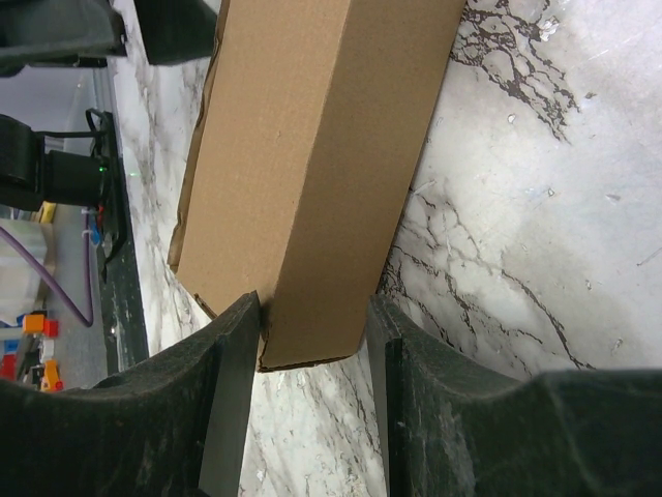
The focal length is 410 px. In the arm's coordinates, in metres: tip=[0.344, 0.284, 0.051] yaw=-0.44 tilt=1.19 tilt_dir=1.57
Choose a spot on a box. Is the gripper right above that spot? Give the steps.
Box: pixel (323, 88)
Spot straight below the gripper: (323, 300)
Gap right in the image ≈ 0.021 m
Gap up in the image ≈ 0.067 m
Image right, in the arm's axes = (cos(yaw), sin(yaw)) = (cos(-0.44), sin(-0.44)) = (0.905, -0.426)
Image up, in the arm's axes = (-sin(yaw), cos(yaw)) = (0.426, 0.905)
Move = gap right * image right + gap up * image up = 0.021 * (0.905, -0.426) + 0.067 * (0.426, 0.905) = (0.048, 0.052) m
Target = tip + move = (0.344, 0.284) + (0.048, 0.052) = (0.392, 0.336) m
Length of the move = sqrt(0.048^2 + 0.052^2) = 0.071 m
Lined up (within 0.02 m)? 0.071 >= 0.02, so no
